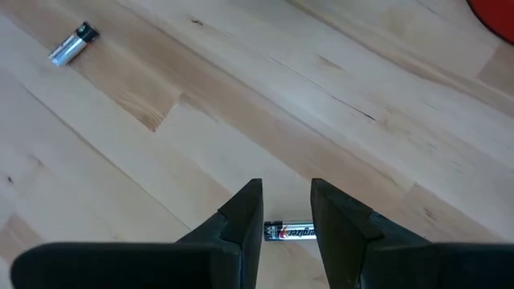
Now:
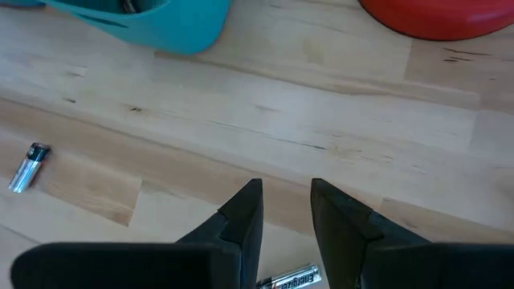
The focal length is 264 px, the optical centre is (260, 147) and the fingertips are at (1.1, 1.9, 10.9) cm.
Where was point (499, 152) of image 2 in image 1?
out of view
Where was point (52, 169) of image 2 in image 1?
[94, 54]
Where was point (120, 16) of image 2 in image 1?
out of view
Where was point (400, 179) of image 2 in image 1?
[435, 170]
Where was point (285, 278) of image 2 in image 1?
[297, 226]
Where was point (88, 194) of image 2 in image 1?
[123, 89]
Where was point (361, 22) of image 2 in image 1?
[455, 9]
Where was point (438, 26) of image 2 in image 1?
out of view
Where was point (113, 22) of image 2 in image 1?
out of view
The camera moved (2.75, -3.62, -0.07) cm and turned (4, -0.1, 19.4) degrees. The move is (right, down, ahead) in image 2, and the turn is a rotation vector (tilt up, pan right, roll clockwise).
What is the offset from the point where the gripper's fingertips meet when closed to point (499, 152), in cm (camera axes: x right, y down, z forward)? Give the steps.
Same point in image 1: out of view, so can't triangulate
Depth ≈ 17.5 cm
Right of the camera ≈ 16.2 cm
Down from the camera ≈ 0.3 cm
From the fingertips = (right, down, depth) - fingertips = (16.2, 0.3, 17.5) - (1.1, 1.9, 10.9) = (15.1, -1.6, 6.6) cm
Would the fingertips close on that exact spot? no
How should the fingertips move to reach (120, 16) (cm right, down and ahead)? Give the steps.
Same point in image 1: out of view, so can't triangulate
Depth ≈ 15.8 cm
Right of the camera ≈ -8.5 cm
Down from the camera ≈ -8.0 cm
From the fingertips = (right, down, depth) - fingertips = (-8.5, -8.0, 15.8) - (1.1, 1.9, 10.9) = (-9.6, -9.9, 4.9) cm
Would the fingertips close on that exact spot? no
